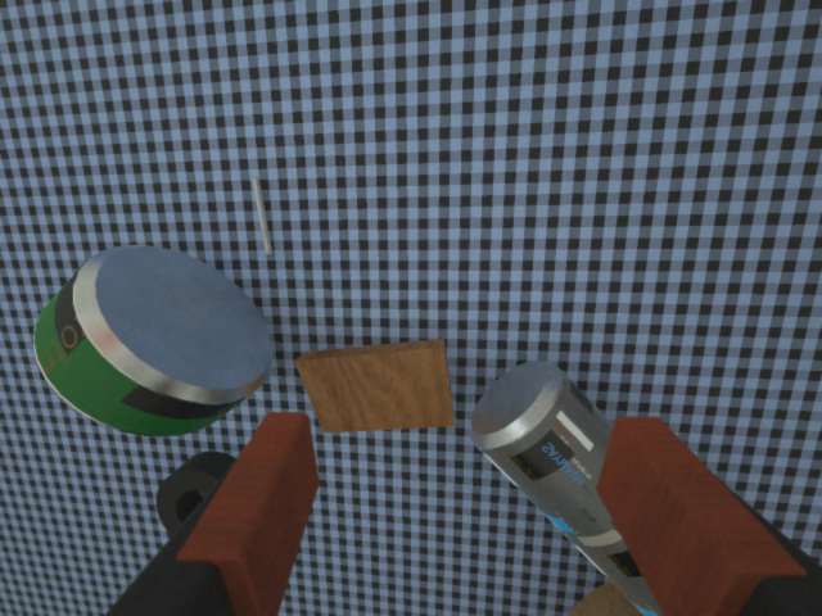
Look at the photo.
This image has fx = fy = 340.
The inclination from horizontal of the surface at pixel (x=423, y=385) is 16°.
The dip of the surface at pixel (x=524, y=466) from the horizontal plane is 22°.
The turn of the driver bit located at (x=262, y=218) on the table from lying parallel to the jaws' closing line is 84°.
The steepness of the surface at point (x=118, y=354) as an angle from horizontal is 45°.
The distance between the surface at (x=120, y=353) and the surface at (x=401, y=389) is 12.1 centimeters.
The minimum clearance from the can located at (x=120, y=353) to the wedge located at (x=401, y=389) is 1.1 centimeters.
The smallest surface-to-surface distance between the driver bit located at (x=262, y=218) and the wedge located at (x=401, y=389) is 5.8 centimeters.
